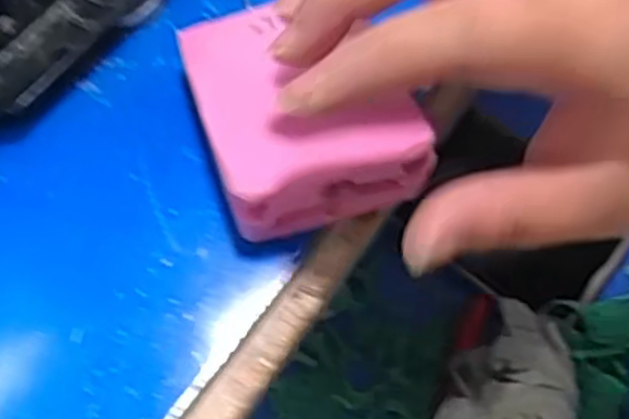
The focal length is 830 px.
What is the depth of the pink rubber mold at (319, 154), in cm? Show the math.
Edges: (268, 3), (332, 224)
Real size ≈ 6.9 cm
Size in the image = √((332 − 268)² + (224 − 3)²) = 230 px
Distance from the camera = focal length × real size / size in the image = 830 × 6.9 / 230 = 24.9 cm
